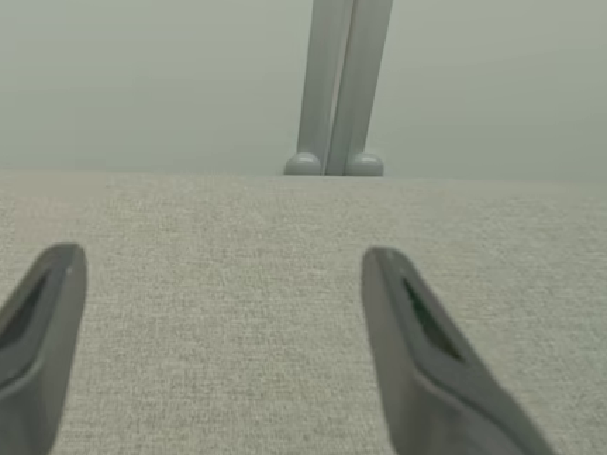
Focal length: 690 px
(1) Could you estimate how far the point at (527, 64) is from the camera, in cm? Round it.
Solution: Approx. 75 centimetres
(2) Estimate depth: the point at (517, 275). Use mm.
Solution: Approx. 345 millimetres
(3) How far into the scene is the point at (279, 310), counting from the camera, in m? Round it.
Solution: Approx. 0.30 metres
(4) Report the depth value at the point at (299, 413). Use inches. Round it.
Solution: Approx. 10 inches
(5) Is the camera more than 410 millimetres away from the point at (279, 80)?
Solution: Yes
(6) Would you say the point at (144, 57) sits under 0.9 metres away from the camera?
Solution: Yes
